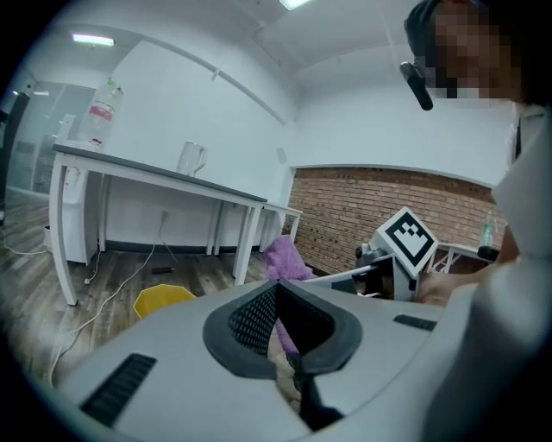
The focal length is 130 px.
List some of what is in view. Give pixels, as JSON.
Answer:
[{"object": "white table", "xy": [154, 172]}]

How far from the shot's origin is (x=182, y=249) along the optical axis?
1208mm

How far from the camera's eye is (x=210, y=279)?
978mm

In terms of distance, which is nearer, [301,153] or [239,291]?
[239,291]

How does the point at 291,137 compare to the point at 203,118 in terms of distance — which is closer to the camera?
the point at 203,118

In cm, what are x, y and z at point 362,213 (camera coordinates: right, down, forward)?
(98.8, -5.7, 132.2)

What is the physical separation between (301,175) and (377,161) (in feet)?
3.57

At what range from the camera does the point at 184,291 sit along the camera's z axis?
0.41 metres

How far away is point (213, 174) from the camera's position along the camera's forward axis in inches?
51.96

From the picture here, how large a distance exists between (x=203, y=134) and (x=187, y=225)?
3.232ft

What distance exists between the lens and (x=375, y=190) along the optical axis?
124.1 cm

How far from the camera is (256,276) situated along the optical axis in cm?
123.6

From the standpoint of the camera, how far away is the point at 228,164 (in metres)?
1.41

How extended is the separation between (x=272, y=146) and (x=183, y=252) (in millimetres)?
1814

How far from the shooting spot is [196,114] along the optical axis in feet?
3.30

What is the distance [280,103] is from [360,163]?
157.8 centimetres

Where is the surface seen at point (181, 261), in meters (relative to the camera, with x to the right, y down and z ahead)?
(-0.923, 0.417, 1.079)

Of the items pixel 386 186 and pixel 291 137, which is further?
pixel 291 137
